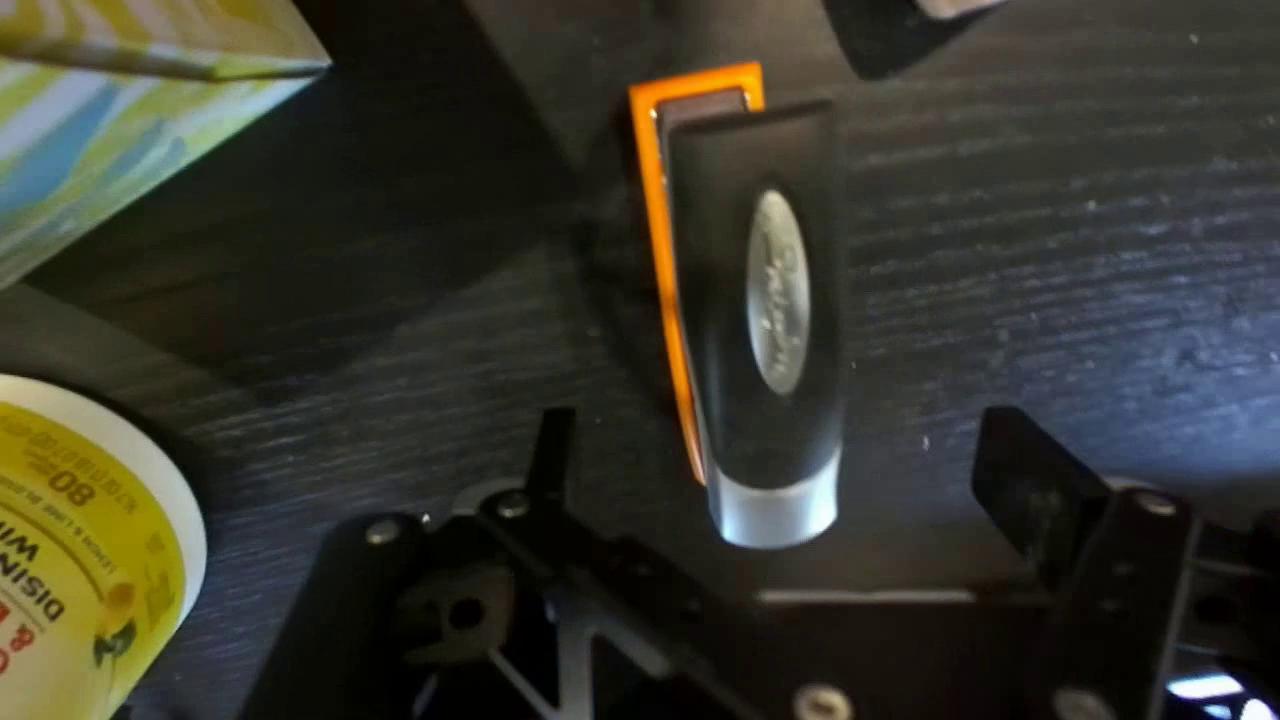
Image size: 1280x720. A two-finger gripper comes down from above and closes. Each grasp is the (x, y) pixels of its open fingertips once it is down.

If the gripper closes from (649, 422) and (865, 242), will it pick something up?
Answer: Yes

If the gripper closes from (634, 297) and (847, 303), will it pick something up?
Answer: Yes

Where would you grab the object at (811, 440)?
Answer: [[629, 331], [858, 314]]

